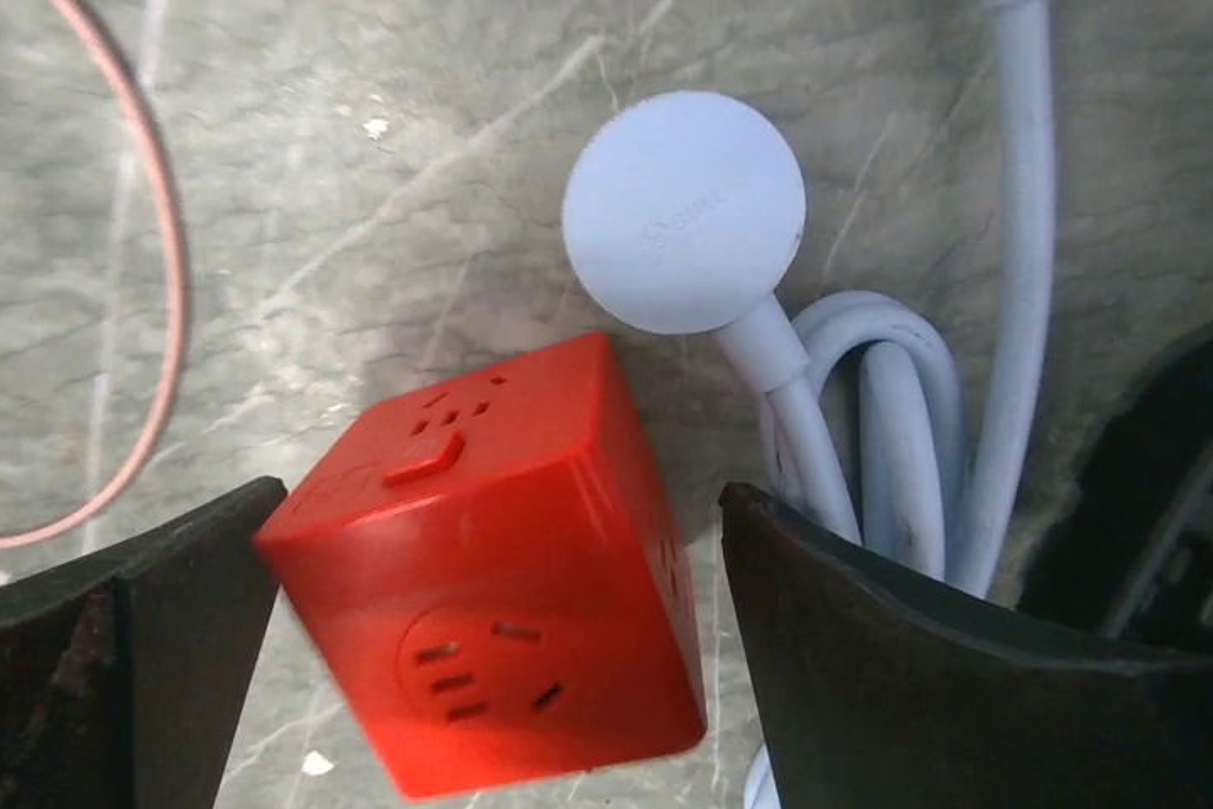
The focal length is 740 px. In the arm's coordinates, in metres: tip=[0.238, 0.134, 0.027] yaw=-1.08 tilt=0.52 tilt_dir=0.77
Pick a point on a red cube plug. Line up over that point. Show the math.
Red cube plug: pixel (473, 553)
Going straight down, the gripper lands at: (501, 493)
Error right in the image ≈ 0.003 m
Error up in the image ≈ 0.011 m (measured parallel to the ground, though from here the point appears below the landing spot)
Image right, in the arm's axes = (cos(yaw), sin(yaw)) = (cos(-1.08), sin(-1.08)) = (0.471, -0.882)
Image up, in the arm's axes = (-sin(yaw), cos(yaw)) = (0.882, 0.471)
Move = error right × image right + error up × image up = 0.003 × (0.471, -0.882) + 0.011 × (0.882, 0.471) = (0.011, 0.003) m
New position = tip + move = (0.238, 0.134) + (0.011, 0.003) = (0.249, 0.137) m
Distance to move = √(0.011² + 0.003²) = 0.011 m
Already lined up (within 0.02 m)? 0.011 < 0.02, so yes
